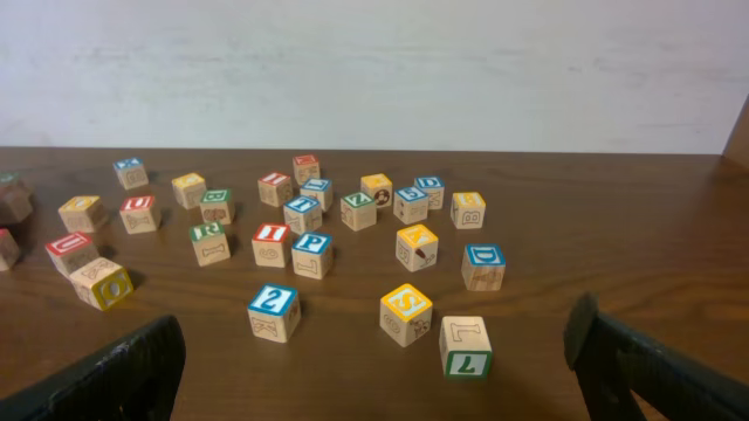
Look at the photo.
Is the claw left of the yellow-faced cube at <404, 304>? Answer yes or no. Yes
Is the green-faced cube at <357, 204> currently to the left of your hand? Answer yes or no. Yes
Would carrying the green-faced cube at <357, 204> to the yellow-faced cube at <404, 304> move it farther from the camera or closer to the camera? Closer
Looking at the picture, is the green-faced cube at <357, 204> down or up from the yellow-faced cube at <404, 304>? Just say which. Up
